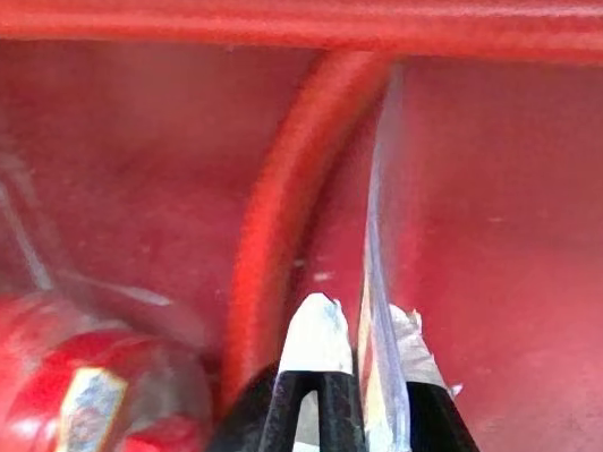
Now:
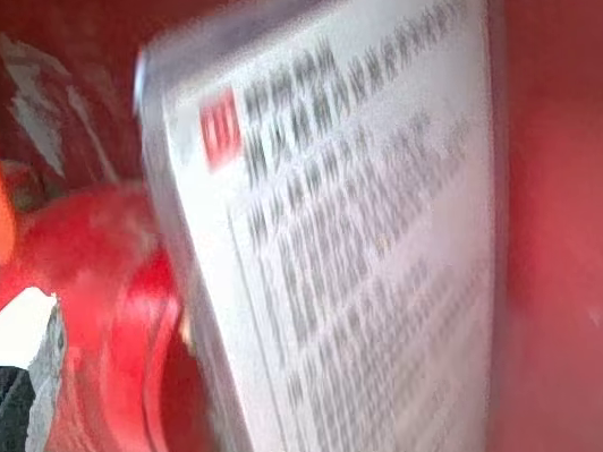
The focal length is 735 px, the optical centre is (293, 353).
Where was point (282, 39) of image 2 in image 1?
moved
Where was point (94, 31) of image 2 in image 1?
[5, 123]
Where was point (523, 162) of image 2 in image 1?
[407, 279]
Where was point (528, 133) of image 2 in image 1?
[410, 253]
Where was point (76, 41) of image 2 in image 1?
out of view
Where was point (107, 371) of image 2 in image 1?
out of view
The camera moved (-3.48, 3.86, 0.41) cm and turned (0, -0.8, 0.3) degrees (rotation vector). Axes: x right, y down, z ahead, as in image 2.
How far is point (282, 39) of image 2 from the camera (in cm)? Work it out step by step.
Match in image 1: it moved, so can't triangulate
Depth ~ 11.9 cm
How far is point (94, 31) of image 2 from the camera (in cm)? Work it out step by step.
Match in image 1: (5, 123)
Lens distortion: small
With the camera's turn undone = (5, 123) rotated by (0, 0.8, -0.3) degrees = (16, 126)
Shift in y = 126 - 31 = 95 px
Pixels from centre = 126 - 353 = -227 px
Depth = (focal length * move down - pixels from centre * move ahead) / shift = (735 * 3.86 - (-227) * 0.41) / 95 = (2837.1 - (-93.07)) / 95 = 2930.17 / 95 = 30.8 cm
